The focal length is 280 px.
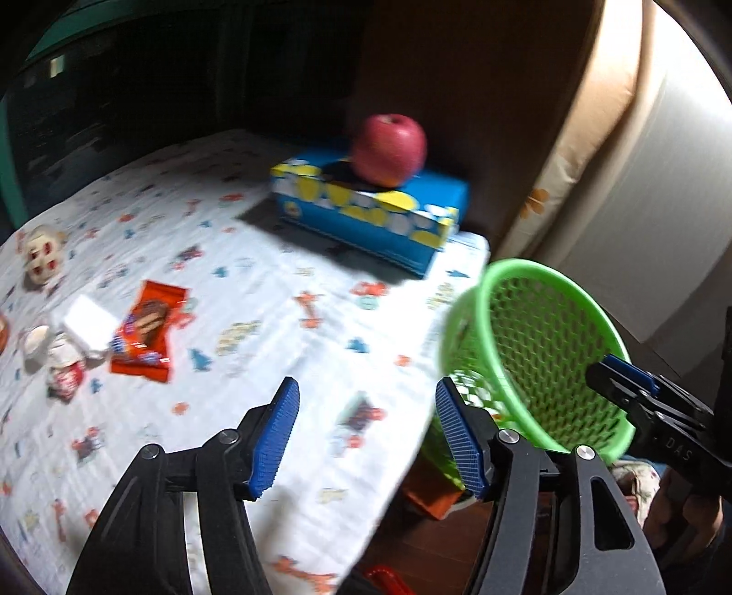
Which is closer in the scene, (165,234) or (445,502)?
(165,234)

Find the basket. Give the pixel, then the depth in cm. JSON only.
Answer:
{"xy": [550, 283], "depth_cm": 33.3}

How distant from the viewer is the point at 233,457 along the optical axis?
0.07 m

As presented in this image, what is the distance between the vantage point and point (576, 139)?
1.351 feet

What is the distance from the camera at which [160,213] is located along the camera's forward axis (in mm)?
353

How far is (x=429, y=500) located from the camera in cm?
41.3

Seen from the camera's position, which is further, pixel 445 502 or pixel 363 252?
pixel 445 502

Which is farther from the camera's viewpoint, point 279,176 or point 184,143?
point 184,143

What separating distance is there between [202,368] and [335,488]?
0.16m

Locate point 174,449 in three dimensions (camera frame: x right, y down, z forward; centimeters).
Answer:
(-15.9, 11.5, 17.4)

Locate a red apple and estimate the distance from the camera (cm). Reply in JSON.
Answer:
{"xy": [389, 151], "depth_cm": 25.2}

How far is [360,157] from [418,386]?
236mm

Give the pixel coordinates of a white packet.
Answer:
(88,325)

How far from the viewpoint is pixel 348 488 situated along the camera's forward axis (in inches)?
7.22

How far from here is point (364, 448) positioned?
0.21 meters

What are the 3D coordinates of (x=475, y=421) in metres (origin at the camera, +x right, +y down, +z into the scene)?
(0.037, 0.037, 0.084)

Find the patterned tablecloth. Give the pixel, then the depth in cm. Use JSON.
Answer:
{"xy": [256, 283], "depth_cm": 29.7}

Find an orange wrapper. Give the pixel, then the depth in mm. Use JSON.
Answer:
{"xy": [146, 330], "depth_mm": 213}

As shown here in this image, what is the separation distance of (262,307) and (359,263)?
0.13 metres

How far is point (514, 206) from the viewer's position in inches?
14.05

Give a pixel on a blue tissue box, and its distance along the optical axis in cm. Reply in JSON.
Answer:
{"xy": [379, 220], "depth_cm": 29.3}

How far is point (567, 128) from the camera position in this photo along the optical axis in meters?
0.41

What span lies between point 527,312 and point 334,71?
608 mm
